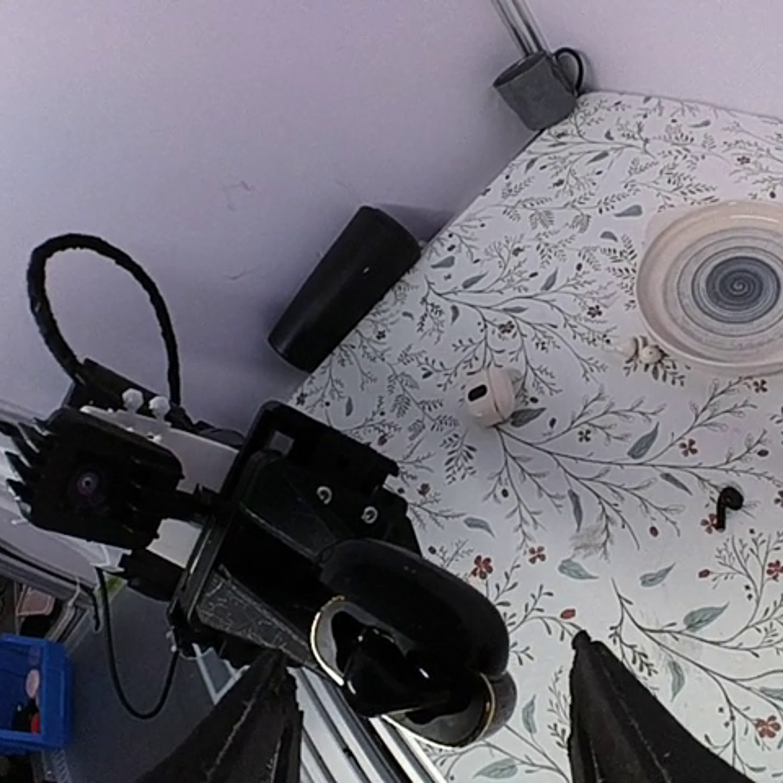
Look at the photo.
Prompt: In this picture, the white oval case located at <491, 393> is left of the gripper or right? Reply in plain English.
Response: Right, that's it.

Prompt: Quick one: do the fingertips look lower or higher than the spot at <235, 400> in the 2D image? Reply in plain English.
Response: The fingertips are lower in the 2D image.

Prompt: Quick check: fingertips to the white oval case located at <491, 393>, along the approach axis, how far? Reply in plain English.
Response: The white oval case located at <491, 393>: 36.8 cm.

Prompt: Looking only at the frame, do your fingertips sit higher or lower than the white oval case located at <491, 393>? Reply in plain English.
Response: In the frame, the fingertips appear lower than the white oval case located at <491, 393>.

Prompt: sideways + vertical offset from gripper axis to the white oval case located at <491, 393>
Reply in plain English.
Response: It's 5.8 cm to the right and 12.0 cm down.

